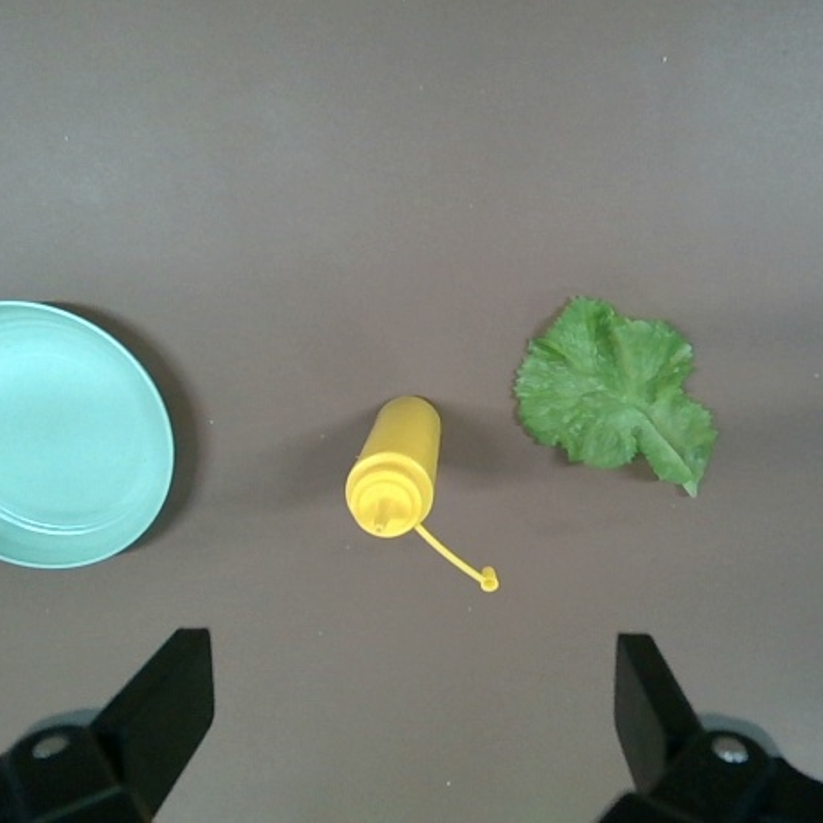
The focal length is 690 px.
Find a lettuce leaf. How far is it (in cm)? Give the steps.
Position in the image: (601, 396)
Edge pixels: (523, 359), (711, 422)
Size in pixels = √((711 − 523)² + (422 − 359)²) = 198 px
Real size ≈ 14.5 cm
Distance = focal length × real size / size in pixels = 690 × 14.5 / 198 = 50.5 cm
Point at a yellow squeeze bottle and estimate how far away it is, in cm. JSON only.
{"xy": [392, 476], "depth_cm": 36.0}
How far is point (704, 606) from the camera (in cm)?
54.4
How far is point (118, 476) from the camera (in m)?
0.51
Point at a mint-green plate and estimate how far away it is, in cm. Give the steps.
Position in the image: (31, 431)
Edge pixels: (32, 303), (32, 565)
Size in pixels = 565 − 303 = 262 px
Real size ≈ 19.3 cm
Distance = focal length × real size / size in pixels = 690 × 19.3 / 262 = 50.8 cm
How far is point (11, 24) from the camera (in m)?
0.43
